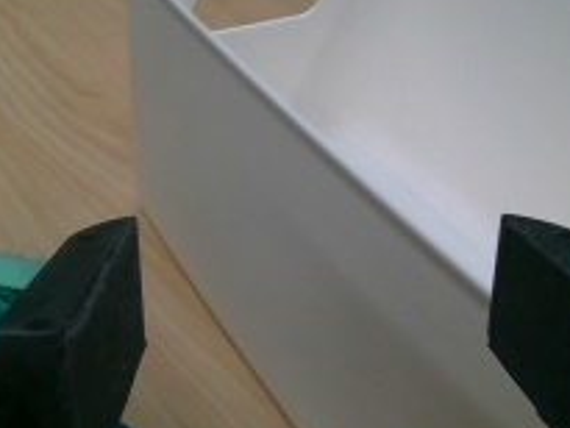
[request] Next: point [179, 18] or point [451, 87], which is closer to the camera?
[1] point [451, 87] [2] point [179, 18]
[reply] 2
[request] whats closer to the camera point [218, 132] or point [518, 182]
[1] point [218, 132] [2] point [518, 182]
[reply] 1
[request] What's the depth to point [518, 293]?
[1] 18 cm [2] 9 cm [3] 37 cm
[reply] 2
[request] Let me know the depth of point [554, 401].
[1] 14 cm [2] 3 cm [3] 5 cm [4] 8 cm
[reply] 4
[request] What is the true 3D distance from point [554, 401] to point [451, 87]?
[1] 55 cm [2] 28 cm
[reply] 2
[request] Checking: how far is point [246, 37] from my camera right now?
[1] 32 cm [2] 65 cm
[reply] 1
